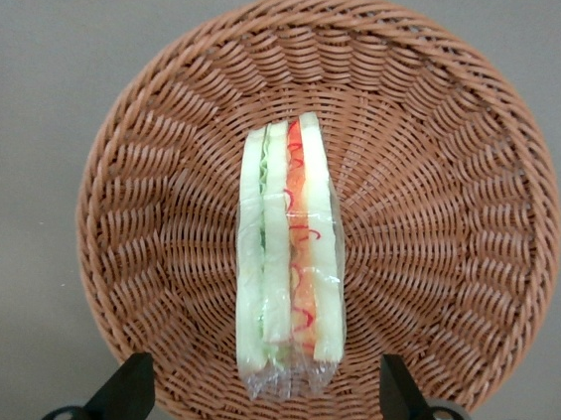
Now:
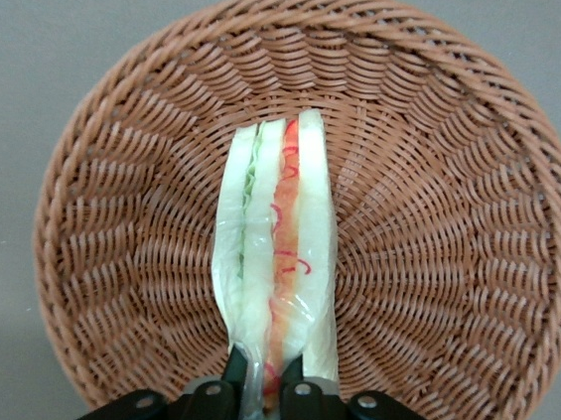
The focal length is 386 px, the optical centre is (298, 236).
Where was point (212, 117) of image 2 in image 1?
[232, 107]
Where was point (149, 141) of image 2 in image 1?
[177, 128]
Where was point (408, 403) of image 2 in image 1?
[408, 366]
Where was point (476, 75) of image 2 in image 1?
[462, 66]
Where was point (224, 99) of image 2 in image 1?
[243, 91]
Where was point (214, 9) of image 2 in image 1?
[238, 12]
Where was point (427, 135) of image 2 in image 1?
[422, 121]
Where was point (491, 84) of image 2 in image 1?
[476, 74]
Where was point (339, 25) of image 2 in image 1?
[344, 24]
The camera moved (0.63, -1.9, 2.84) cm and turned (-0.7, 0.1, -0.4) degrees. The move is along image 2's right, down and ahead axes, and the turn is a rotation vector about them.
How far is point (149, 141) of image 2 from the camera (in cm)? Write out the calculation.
In image 1: (177, 128)
Lens distortion: small
With the camera's turn undone = (177, 128) rotated by (0.7, -0.1, 0.4) degrees = (177, 122)
Shift in x = 177 - 149 = 28 px
Pixels from centre = 177 - 298 = -121 px
Depth = (focal length × move right - pixels from centre × move ahead) / shift = (386 × 0.63 - (-121) × 2.84) / 28 = (243.18 - (-343.64)) / 28 = 586.82 / 28 = 21.0 cm
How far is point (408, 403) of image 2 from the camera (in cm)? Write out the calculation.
In image 1: (408, 366)
Lens distortion: small
With the camera's turn undone = (408, 366) rotated by (0.7, -0.1, 0.4) degrees = (406, 361)
Shift in y = 361 - 403 = -42 px
Pixels from centre = 361 - 236 = 125 px
Depth = (focal length × move down - pixels from centre × move ahead) / shift = (386 × (-1.9) - 125 × 2.84) / (-42) = (-733.4 - 355) / (-42) = -1088.4 / (-42) = 25.9 cm
